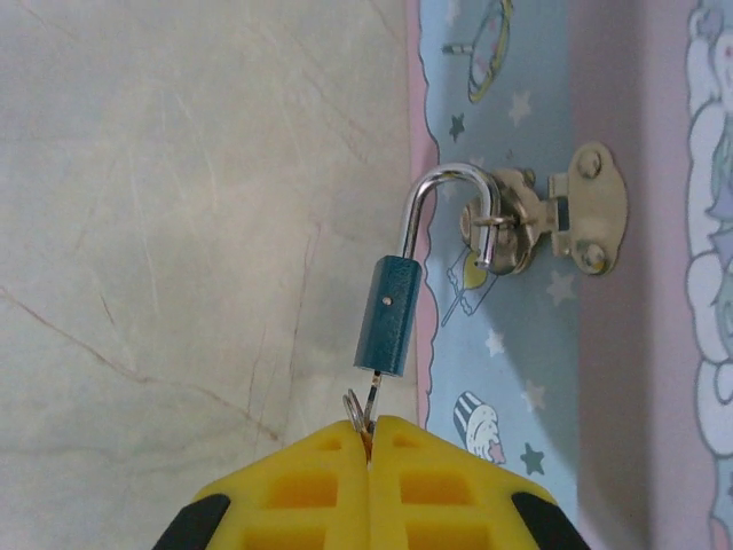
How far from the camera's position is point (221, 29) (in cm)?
11.4

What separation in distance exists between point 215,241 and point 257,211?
1.3 centimetres

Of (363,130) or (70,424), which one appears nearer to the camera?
(70,424)

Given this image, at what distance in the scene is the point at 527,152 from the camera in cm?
8.9

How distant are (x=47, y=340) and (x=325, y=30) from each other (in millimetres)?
106

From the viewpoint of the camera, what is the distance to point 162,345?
0.11m

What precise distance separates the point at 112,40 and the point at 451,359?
11.2 cm

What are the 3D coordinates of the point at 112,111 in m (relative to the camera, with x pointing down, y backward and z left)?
(-0.039, -0.104, 0.058)

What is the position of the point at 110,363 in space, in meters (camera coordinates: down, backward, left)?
(0.020, -0.104, 0.058)

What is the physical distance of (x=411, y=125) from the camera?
0.445 feet

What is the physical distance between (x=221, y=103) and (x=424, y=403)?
0.10 m

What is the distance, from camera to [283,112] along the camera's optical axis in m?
0.12

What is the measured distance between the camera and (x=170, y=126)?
109 millimetres

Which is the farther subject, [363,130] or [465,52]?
[363,130]

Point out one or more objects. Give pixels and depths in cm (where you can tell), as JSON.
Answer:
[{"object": "tiny teal padlock", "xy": [388, 315], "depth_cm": 9.3}, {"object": "pale blue cartoon tin", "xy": [505, 138], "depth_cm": 9.5}, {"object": "thin key", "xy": [371, 402]}]

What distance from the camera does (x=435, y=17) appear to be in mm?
120

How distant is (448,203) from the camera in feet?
0.37

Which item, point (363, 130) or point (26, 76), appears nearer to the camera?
point (26, 76)
